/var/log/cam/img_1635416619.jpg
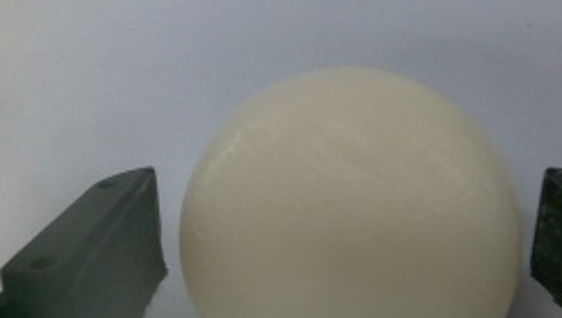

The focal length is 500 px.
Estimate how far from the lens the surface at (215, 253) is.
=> 79 mm.
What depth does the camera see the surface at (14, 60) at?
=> 152 mm.
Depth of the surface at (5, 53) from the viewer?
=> 153 mm.
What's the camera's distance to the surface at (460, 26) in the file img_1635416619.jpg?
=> 127 mm.
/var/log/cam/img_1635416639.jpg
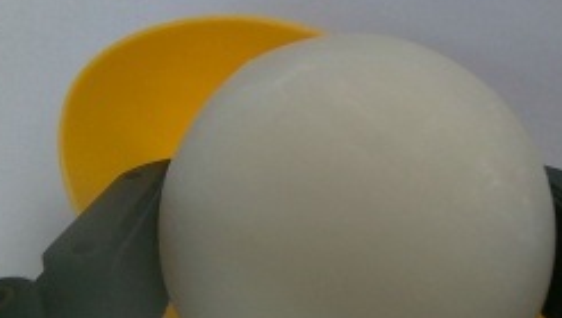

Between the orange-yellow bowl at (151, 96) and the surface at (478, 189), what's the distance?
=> 100 mm.
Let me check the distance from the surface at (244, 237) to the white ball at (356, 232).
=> 16 mm.
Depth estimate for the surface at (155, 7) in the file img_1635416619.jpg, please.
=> 145 mm.
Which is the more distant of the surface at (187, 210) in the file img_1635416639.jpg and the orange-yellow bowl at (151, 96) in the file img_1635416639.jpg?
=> The orange-yellow bowl at (151, 96) in the file img_1635416639.jpg.
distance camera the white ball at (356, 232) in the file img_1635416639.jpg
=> 67 mm.
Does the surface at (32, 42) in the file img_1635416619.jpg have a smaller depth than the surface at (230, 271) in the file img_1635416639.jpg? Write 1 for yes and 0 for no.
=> 0
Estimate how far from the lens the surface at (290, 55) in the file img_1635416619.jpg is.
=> 135 mm.
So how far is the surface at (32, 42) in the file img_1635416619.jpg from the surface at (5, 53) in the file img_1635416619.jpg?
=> 9 mm.
